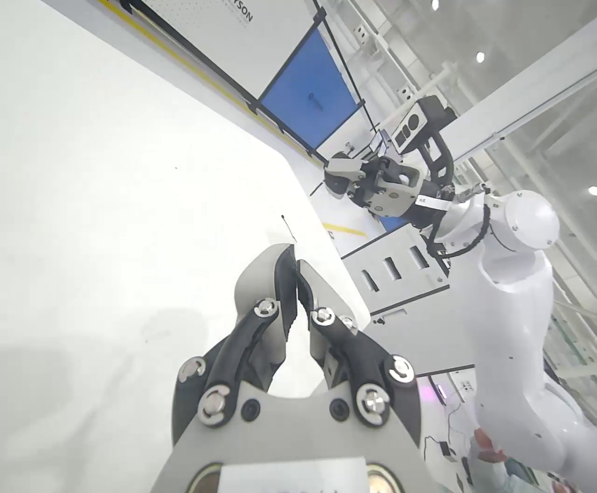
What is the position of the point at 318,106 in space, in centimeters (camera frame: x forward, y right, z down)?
(251.6, 30.6, -183.8)

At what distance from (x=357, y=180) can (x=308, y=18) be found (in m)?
2.39

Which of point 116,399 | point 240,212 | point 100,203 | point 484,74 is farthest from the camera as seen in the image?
point 484,74

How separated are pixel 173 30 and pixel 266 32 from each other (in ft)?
2.36

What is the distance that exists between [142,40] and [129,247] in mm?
2098

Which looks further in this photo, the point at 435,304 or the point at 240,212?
the point at 435,304

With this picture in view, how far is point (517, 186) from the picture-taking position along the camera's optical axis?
3.27 metres

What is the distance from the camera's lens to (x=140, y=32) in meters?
1.41

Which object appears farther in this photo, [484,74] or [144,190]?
[484,74]

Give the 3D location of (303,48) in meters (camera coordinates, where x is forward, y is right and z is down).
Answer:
(1.905, 0.096, -1.936)

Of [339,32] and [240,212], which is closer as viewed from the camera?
[240,212]

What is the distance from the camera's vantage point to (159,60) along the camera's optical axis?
4.723 feet

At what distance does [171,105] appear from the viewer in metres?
0.37

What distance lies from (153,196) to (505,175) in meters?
4.89

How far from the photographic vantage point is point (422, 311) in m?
1.33

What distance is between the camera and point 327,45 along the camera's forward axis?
1947 millimetres

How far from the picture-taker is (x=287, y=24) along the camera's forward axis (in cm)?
169.7

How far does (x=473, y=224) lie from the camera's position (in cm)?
24.6

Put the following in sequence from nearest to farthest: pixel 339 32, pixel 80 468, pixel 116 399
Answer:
pixel 80 468 → pixel 116 399 → pixel 339 32

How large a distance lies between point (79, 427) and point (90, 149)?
265mm

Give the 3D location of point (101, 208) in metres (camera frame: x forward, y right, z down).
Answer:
(0.211, -0.194, -0.052)

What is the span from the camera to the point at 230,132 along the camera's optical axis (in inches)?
19.20

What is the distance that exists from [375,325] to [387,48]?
4.67 m
